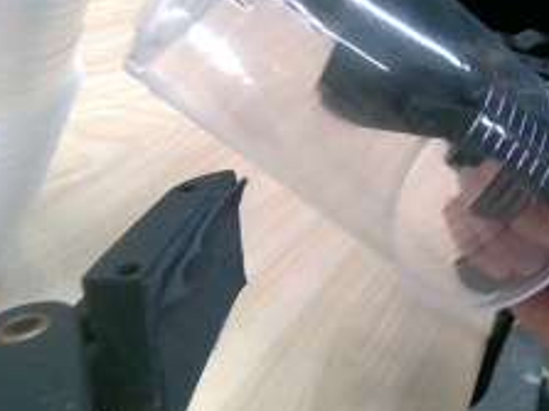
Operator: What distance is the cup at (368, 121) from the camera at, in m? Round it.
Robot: 0.11 m.
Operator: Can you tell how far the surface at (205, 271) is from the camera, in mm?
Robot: 85 mm.
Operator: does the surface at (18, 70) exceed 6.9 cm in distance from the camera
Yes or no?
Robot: Yes.
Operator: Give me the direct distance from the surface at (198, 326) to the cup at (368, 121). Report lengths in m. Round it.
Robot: 0.05 m.
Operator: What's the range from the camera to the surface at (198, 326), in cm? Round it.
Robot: 8 cm.
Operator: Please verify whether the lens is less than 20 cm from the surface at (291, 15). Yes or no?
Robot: Yes.
